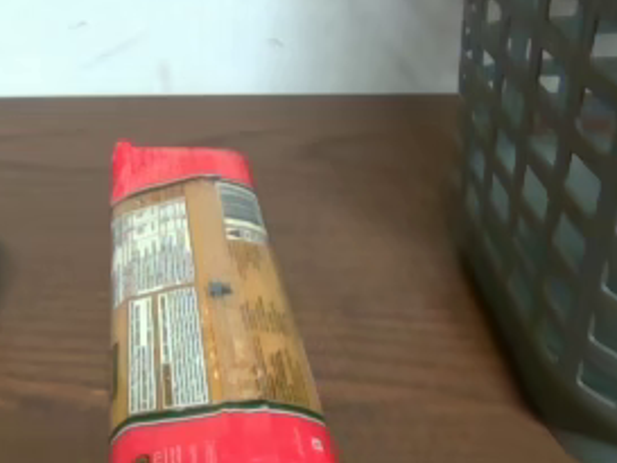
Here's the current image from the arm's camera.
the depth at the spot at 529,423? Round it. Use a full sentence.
The spot at 529,423 appears at a camera distance of 33 centimetres.
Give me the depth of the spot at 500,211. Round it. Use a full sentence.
The camera sees the spot at 500,211 at a depth of 35 centimetres.
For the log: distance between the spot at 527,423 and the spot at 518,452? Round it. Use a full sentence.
distance from the spot at 527,423 to the spot at 518,452 is roughly 2 centimetres
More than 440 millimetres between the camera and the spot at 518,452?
no
